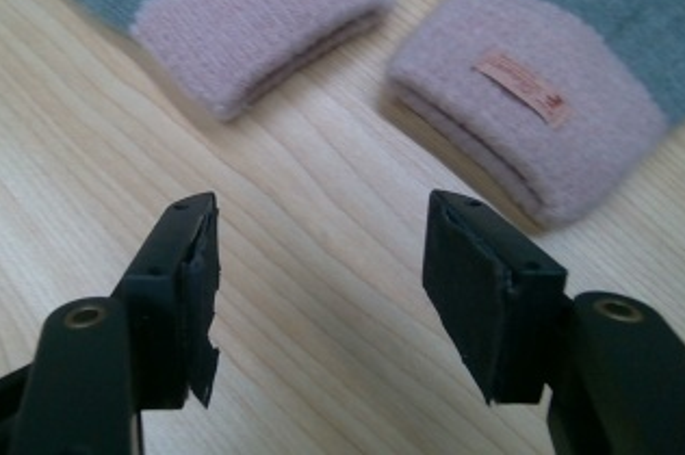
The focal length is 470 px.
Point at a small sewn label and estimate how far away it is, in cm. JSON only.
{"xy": [506, 70], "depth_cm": 15.2}
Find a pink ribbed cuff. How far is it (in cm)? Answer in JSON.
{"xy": [560, 165], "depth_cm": 14.5}
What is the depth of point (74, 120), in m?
0.168
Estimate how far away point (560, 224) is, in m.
0.150
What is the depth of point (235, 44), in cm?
15.5
